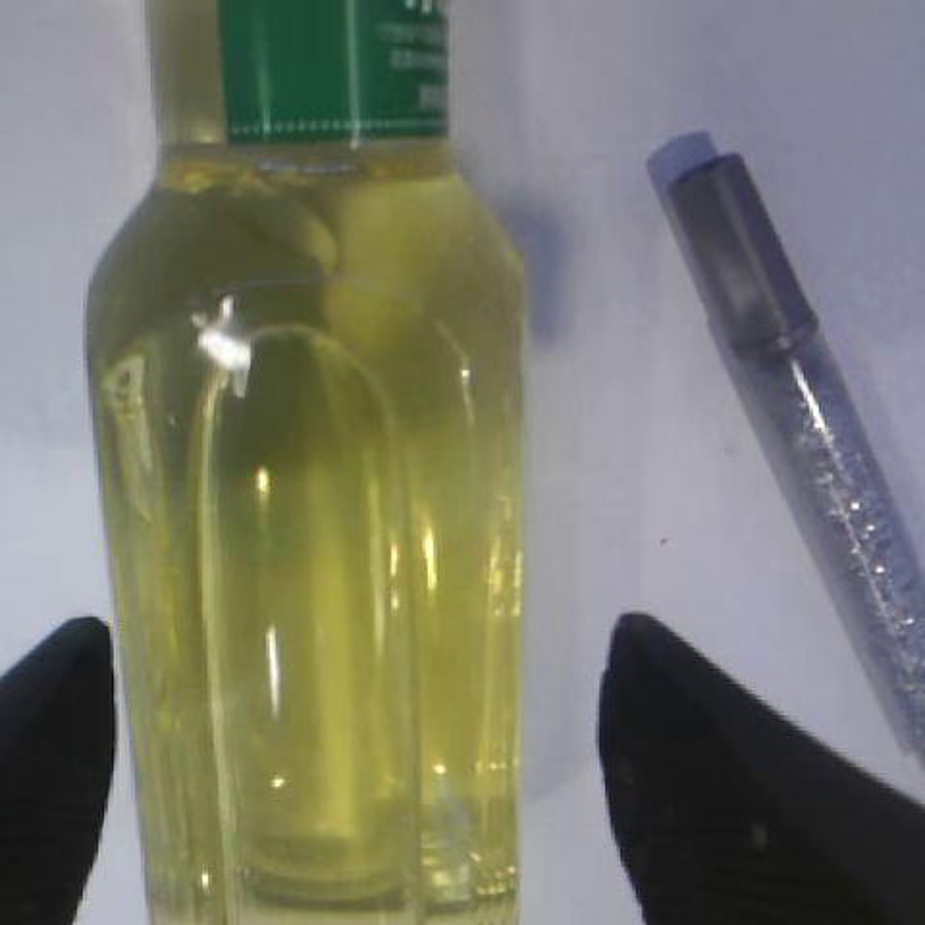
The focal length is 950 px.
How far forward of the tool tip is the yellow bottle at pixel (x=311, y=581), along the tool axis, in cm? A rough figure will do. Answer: Approximately 1 cm.
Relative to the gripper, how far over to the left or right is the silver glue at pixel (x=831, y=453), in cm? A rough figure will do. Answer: From here, 8 cm right.
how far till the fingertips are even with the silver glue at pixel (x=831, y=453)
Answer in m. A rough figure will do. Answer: About 0.05 m.
